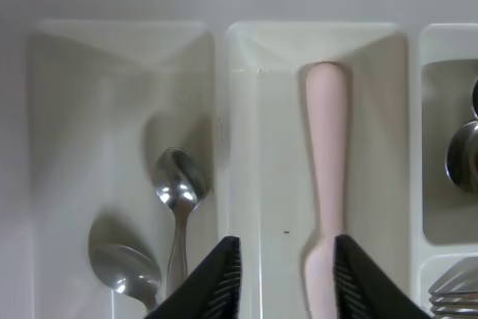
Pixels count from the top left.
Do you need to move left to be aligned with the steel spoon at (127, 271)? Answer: yes
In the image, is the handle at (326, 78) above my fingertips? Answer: yes
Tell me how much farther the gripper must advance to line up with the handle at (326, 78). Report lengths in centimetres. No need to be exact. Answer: 11
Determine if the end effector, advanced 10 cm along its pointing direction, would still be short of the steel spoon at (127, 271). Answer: no
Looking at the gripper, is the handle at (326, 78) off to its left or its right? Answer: right
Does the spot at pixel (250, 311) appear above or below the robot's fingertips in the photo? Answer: below
